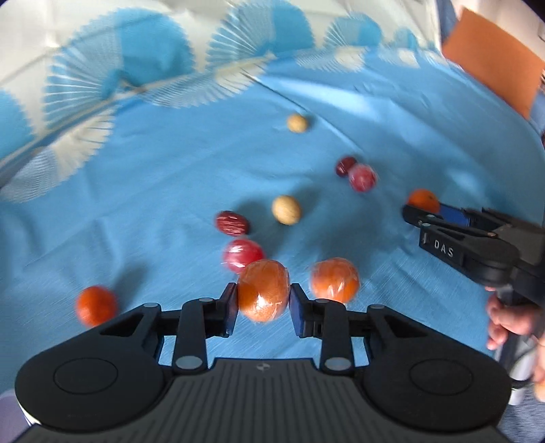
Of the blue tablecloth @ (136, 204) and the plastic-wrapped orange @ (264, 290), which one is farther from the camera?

the blue tablecloth

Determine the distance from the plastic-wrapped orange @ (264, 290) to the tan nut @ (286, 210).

11.0 centimeters

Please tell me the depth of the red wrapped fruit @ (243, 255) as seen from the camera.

20.0 centimeters

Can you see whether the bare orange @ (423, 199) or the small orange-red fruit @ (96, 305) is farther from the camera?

the bare orange

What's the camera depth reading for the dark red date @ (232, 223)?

22.6 centimeters

